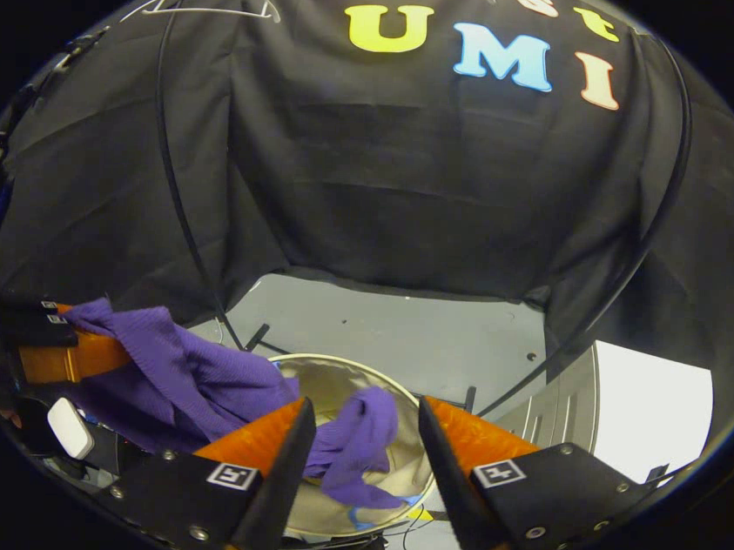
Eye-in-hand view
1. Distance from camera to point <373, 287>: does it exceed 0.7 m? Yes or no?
Yes.
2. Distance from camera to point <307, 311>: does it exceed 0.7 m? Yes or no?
Yes.
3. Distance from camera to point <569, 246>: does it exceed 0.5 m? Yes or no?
Yes.
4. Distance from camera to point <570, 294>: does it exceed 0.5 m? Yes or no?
Yes.
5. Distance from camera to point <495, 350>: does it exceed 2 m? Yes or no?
No.
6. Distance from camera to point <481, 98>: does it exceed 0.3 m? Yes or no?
Yes.
